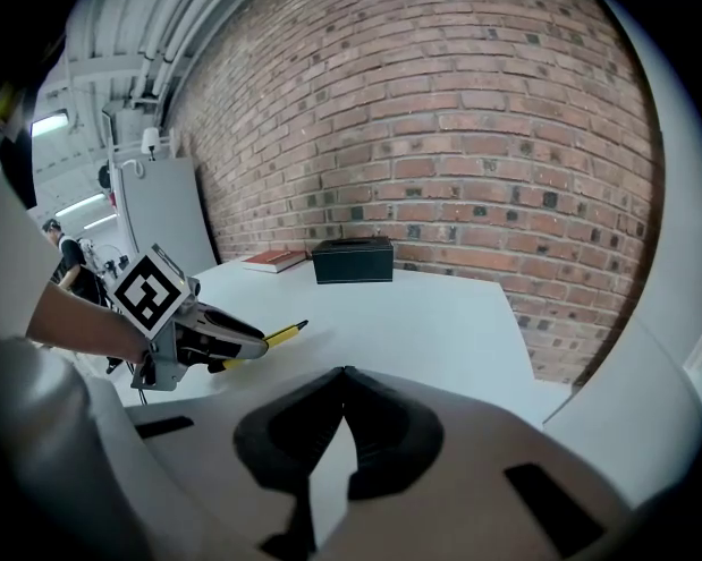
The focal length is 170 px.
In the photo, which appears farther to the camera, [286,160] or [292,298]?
[286,160]

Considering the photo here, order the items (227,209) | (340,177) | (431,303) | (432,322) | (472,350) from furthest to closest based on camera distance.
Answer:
1. (227,209)
2. (340,177)
3. (431,303)
4. (432,322)
5. (472,350)

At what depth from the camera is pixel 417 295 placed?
0.367 m

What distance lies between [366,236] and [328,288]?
219 millimetres

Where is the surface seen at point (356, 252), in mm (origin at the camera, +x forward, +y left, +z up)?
(406, -14, 68)

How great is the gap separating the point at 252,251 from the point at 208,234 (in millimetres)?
602

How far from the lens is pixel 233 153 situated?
64.7cm

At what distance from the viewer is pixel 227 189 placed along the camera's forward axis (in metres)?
0.776

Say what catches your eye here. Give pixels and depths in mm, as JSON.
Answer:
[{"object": "knife", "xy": [277, 333], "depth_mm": 231}]

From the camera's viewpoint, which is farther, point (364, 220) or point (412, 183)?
point (364, 220)

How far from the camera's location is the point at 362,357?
0.756 ft

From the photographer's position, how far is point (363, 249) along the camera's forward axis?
0.404 meters

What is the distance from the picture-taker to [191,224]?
0.858 metres

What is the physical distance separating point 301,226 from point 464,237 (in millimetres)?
562

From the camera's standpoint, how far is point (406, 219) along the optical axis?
45.6 centimetres

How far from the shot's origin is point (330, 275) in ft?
1.455

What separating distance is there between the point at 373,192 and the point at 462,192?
24.0cm

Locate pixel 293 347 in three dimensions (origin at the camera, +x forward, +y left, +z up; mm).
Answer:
(258, 93, -108)
